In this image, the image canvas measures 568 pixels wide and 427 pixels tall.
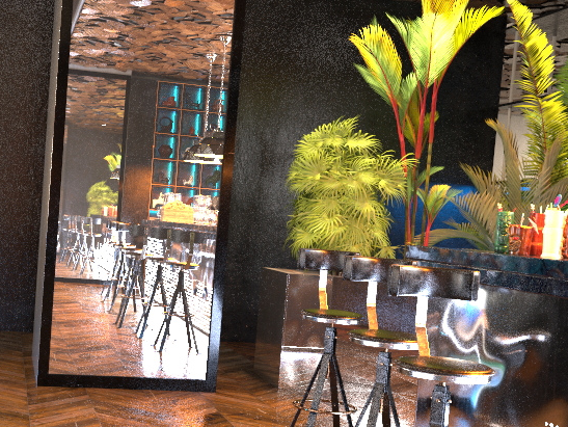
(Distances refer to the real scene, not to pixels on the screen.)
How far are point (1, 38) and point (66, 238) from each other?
10.8 ft

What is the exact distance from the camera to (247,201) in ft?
30.8

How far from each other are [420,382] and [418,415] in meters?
0.17

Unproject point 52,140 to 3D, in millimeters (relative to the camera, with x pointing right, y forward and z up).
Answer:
(-1567, 6184, 493)

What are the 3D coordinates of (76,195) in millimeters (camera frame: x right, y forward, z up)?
(-1410, 6195, 122)

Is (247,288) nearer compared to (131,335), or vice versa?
(131,335)

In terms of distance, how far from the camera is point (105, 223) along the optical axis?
626 cm

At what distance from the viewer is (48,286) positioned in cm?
612

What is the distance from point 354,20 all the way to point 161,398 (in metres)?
5.08

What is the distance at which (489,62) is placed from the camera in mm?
10149

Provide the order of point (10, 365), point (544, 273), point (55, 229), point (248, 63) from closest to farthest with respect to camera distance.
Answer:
point (544, 273)
point (55, 229)
point (10, 365)
point (248, 63)

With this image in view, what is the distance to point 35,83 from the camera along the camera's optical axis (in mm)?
8756

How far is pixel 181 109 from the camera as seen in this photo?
640 centimetres

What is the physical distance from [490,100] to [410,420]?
16.4ft

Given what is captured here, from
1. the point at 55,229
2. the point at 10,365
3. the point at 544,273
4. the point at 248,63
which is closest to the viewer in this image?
the point at 544,273

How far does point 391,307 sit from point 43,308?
2651mm

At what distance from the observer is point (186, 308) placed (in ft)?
21.1

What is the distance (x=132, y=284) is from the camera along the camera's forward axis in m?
6.31

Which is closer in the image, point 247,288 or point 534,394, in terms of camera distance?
point 534,394

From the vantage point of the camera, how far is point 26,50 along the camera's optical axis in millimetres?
8734

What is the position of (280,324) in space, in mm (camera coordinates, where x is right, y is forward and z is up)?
(-24, 6918, -838)

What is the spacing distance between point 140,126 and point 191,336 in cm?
150

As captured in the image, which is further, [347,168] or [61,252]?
[347,168]
